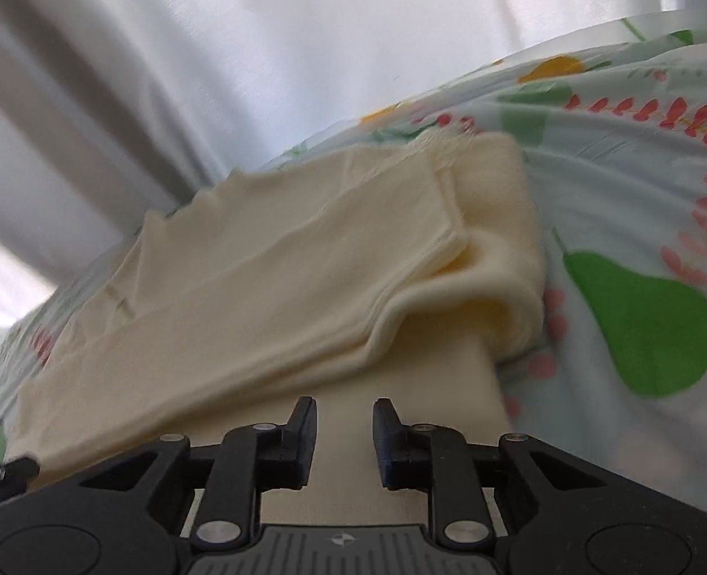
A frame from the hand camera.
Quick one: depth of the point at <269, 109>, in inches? 15.4 inches
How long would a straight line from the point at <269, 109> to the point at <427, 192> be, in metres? 0.262 metres
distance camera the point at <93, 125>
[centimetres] 35.5 centimetres
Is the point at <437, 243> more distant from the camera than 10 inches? no
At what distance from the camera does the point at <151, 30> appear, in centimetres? 30.1 centimetres
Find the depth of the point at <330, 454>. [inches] 6.6 inches
